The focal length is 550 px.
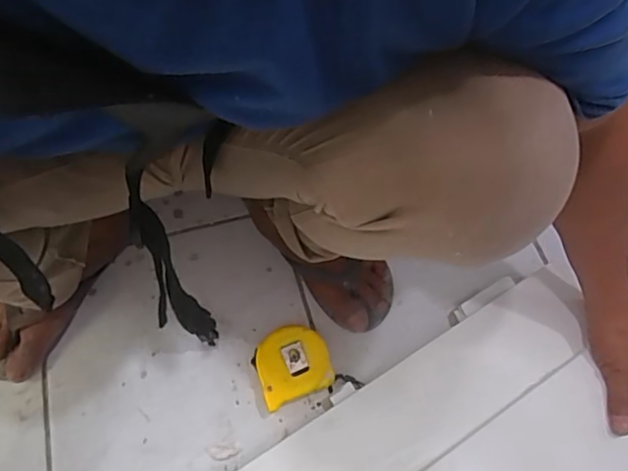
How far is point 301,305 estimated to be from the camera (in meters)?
0.64

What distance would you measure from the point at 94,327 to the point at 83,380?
0.06m

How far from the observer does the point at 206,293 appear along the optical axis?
0.65m

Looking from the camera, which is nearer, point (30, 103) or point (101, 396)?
point (30, 103)

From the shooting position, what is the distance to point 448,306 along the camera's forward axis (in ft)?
2.10

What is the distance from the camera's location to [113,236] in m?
0.61

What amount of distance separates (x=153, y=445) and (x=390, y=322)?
28.8 cm

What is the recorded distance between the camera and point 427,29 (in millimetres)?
251

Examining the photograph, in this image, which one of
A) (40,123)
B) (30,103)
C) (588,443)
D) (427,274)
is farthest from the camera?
(427,274)

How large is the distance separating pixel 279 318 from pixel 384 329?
0.398 feet

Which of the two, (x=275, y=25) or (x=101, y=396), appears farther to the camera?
(x=101, y=396)

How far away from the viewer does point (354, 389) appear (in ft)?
1.88

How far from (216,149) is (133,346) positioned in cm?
30.9

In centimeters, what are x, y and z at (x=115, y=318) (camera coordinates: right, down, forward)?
(-22.7, 9.5, 62.8)

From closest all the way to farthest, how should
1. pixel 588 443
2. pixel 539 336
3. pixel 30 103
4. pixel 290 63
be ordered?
pixel 30 103, pixel 290 63, pixel 588 443, pixel 539 336

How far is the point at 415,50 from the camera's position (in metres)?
0.27

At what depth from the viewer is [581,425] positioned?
21.15 inches

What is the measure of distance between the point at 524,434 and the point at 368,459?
15.2cm

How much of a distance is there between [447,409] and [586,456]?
13.3cm

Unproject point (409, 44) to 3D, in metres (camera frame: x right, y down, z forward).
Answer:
(0.045, -0.090, 0.260)

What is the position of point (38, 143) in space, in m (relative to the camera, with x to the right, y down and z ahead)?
(-0.156, -0.052, 0.311)

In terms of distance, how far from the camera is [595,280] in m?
0.54

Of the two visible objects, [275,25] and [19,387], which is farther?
[19,387]
